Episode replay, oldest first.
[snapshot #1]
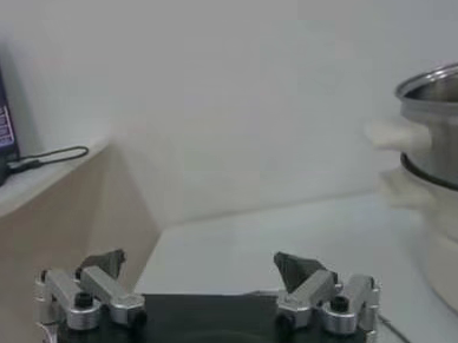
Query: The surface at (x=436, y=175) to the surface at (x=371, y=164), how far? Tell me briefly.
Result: Close to 35.4 centimeters.
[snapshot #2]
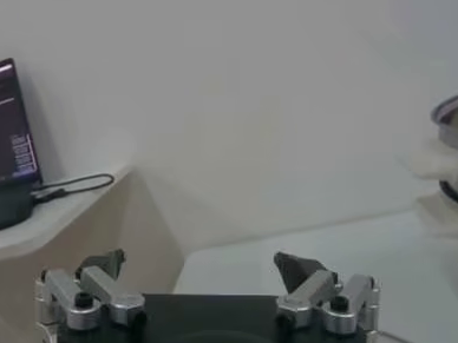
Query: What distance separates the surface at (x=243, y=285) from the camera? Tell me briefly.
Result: Looks like 61.6 centimeters.
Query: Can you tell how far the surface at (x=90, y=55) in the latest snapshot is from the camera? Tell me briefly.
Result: Looks like 70.1 centimeters.
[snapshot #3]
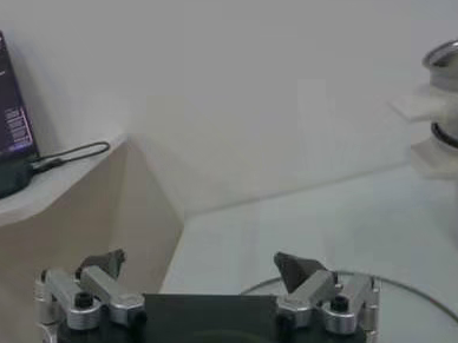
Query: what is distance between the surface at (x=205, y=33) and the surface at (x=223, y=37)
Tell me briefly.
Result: Around 3.2 centimeters.
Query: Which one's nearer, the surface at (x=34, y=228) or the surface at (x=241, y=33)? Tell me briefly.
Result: The surface at (x=241, y=33) is closest.
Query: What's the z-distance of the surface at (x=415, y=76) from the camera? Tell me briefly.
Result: The surface at (x=415, y=76) sits about 68.0 centimeters away.
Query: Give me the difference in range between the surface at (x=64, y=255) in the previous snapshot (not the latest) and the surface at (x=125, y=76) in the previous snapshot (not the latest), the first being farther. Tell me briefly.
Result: The surface at (x=64, y=255) in the previous snapshot (not the latest) is 11.8 centimeters farther back.
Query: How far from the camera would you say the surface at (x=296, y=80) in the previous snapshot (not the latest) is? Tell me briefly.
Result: Roughly 68.2 centimeters.
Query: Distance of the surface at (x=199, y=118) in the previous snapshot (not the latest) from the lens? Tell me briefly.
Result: I'd estimate 71.4 centimeters.
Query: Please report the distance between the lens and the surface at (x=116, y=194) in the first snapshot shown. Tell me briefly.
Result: Around 78.1 centimeters.
